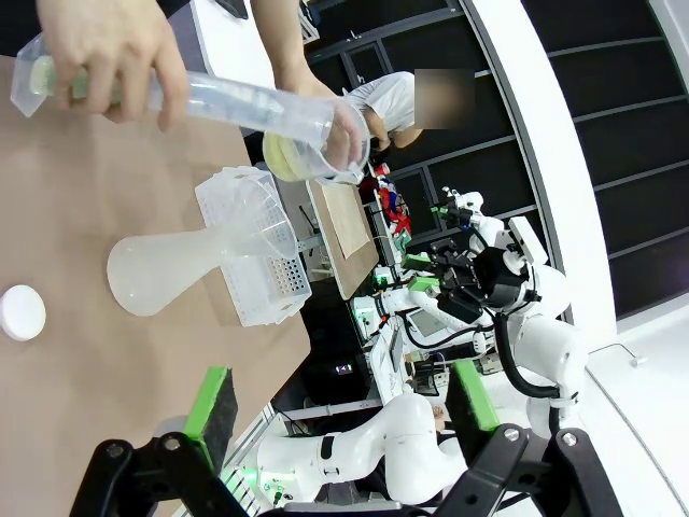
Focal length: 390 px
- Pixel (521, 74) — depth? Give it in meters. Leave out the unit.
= 4.010
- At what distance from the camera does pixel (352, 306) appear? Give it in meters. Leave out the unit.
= 1.867
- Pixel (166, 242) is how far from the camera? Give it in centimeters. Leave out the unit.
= 39.7
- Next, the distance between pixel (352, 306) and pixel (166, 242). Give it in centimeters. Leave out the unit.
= 150.6
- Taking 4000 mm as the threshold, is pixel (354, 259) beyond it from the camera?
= no
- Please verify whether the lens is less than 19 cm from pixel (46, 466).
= no
